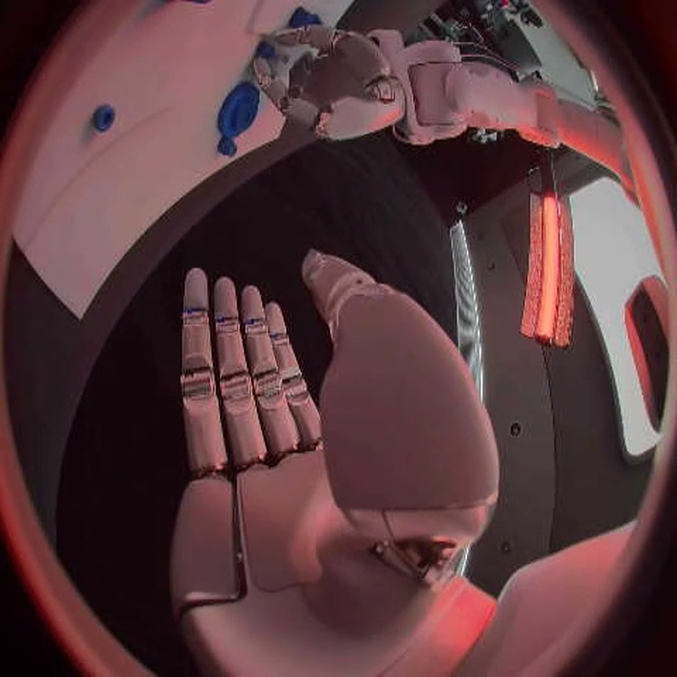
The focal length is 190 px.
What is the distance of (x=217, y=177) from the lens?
23.3 centimetres

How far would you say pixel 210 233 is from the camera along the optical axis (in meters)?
0.276

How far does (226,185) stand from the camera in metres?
0.269

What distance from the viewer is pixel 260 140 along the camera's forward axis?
0.800ft

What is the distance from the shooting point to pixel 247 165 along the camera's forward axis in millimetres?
292

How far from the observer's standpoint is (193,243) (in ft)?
0.816

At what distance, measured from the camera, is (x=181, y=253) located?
231mm

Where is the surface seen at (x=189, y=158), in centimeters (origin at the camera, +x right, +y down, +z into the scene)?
(-16.2, -16.0, 14.0)

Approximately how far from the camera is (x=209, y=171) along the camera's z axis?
187 mm

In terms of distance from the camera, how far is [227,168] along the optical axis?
244 millimetres
